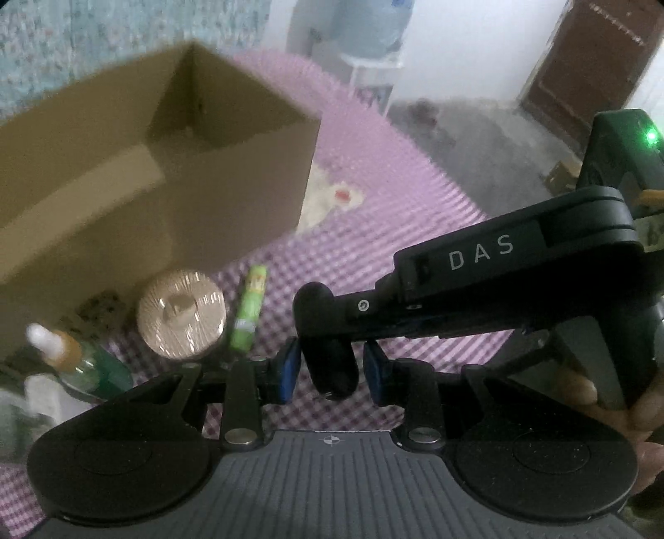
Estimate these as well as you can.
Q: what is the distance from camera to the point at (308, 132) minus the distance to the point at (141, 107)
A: -7.3 cm
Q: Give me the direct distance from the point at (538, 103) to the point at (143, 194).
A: 300.7 cm
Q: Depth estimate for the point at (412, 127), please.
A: 130.4 cm
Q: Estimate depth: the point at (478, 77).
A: 148.9 cm
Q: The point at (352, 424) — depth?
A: 17.5 cm
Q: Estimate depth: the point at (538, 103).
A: 198.3 cm
